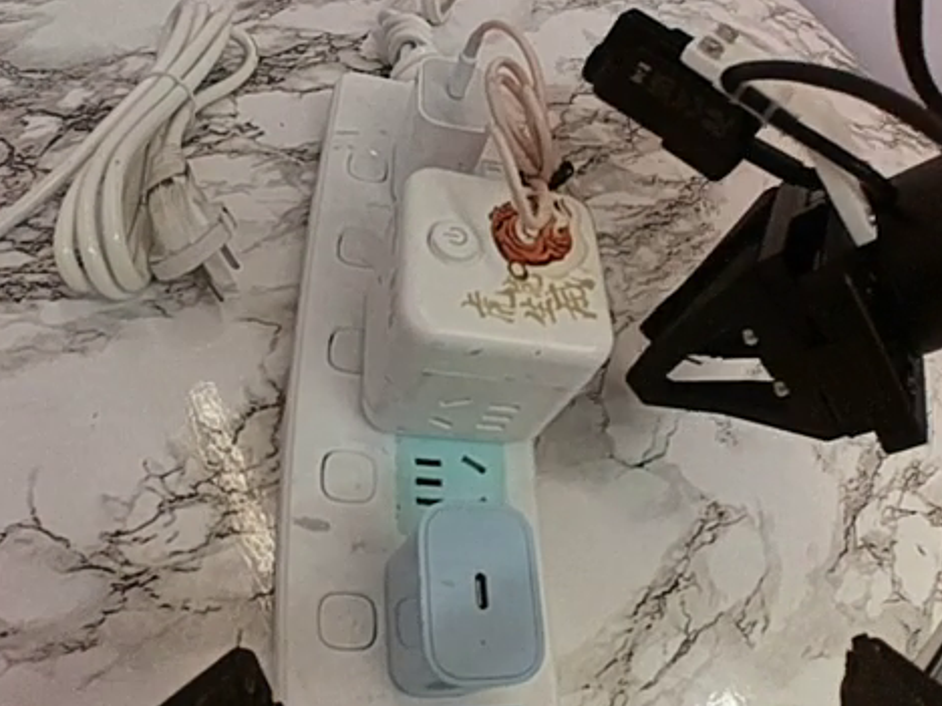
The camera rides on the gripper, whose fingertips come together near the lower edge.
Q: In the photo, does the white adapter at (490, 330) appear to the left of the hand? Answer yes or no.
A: yes
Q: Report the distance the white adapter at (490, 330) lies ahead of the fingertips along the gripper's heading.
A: It's 83 mm.
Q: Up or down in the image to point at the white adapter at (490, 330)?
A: Up, in the image.
